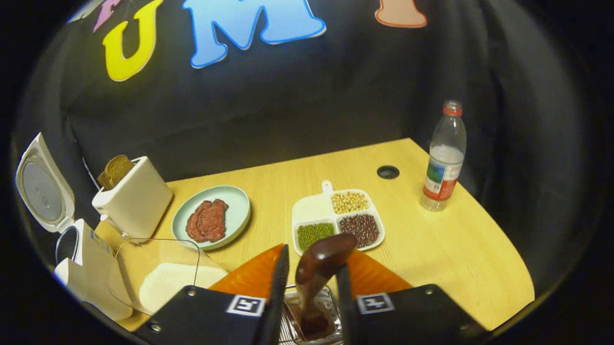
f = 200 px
[request] I need the actual distance from the surface at (184, 243) to the surface at (392, 135), not the on-screen one.
[reply] A string stretched from the surface at (184, 243) to the surface at (392, 135) would measure 53.9 cm.
[request] Taking 93 cm as the threshold, is the surface at (208, 110) beyond it from the camera?
[reply] no
[request] is the surface at (413, 220) closer than 10 cm to the camera
[reply] no
[request] Which is farther out, the surface at (356, 111) or the surface at (184, 243)?
[reply] Between the surface at (356, 111) and the surface at (184, 243), the more distant from the lens is the surface at (356, 111).
[request] For this image, determine the depth of the surface at (455, 105).
[reply] The estimated depth of the surface at (455, 105) from the camera is 20.6 cm.
[request] need distance the surface at (208, 110) to the surface at (356, 111)
[reply] The straight-line distance between the surface at (208, 110) and the surface at (356, 111) is 36.3 cm.
[request] Which object, the surface at (392, 135) or the surface at (341, 32), has more distance to the camera?
[reply] Measured from the camera, the farther of the surface at (392, 135) and the surface at (341, 32) is the surface at (392, 135).
[request] Measure how far the surface at (413, 220) and the surface at (341, 32) are from each other.
[reply] The actual distance between the surface at (413, 220) and the surface at (341, 32) is close to 45.3 cm.
